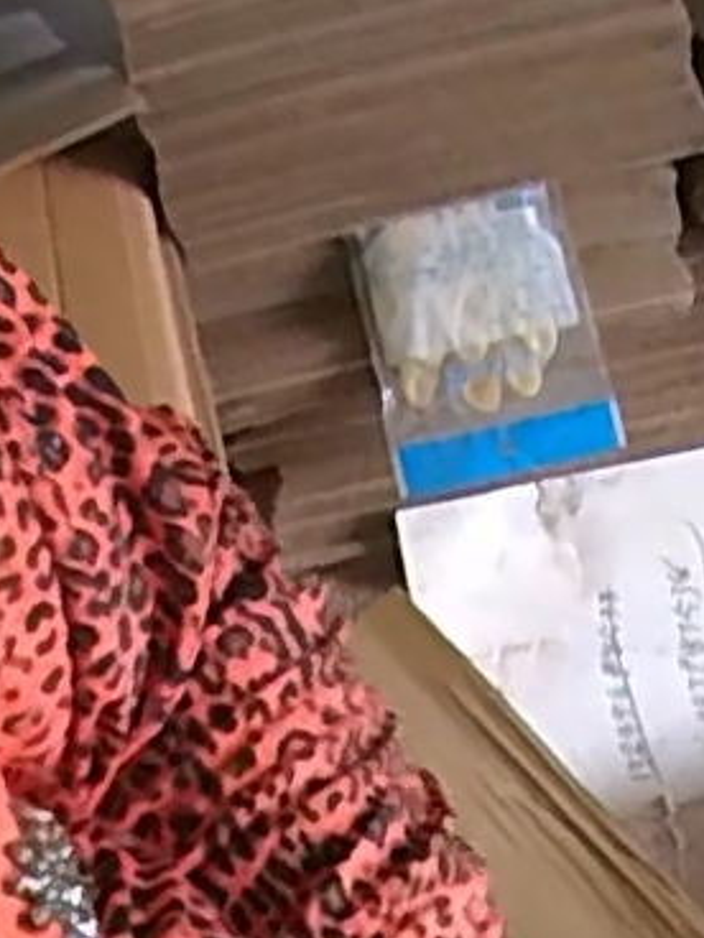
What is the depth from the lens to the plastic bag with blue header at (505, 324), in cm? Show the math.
Edges: (447, 203), (517, 480)
True span across the line of sight ≈ 18.0 cm
Span in the image = √((517 − 447)² + (480 − 203)²) = 286 px
Focal length ≈ 1490 px
Distance = focal length × true span ÷ span in the image = 1490 × 18.0 ÷ 286 = 93.8 cm
